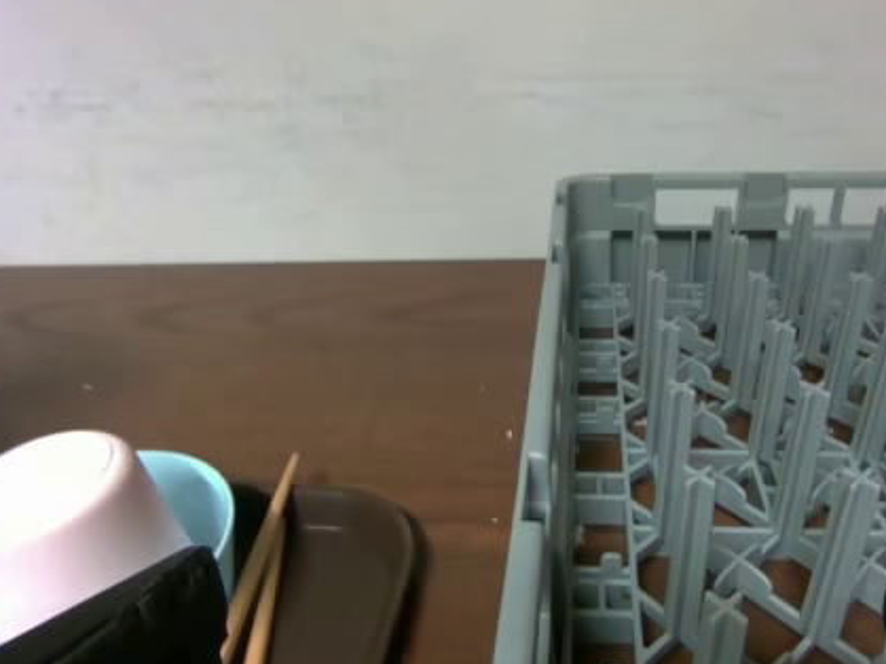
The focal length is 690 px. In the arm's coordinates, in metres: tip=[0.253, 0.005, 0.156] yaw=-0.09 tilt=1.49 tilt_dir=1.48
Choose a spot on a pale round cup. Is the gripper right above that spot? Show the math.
Pale round cup: at (64, 523)
Going straight down, the gripper lands: below the image
Error right in the image ≈ -0.162 m
Error up in the image ≈ 0.104 m
Image right, in the arm's axes = (cos(yaw), sin(yaw)) = (cos(-0.09), sin(-0.09)) = (0.996, -0.090)
Image up, in the arm's axes = (-sin(yaw), cos(yaw)) = (0.090, 0.996)
Move = error right · image right + error up · image up = -0.162 · (0.996, -0.090) + 0.104 · (0.090, 0.996) = (-0.152, 0.118) m
Goal = tip + move = (0.253, 0.005) + (-0.152, 0.118) = (0.101, 0.123) m
Distance to move = √((-0.152)² + 0.118²) = 0.192 m
Lined up (within 0.02 m)? 0.192 ≥ 0.02, so no
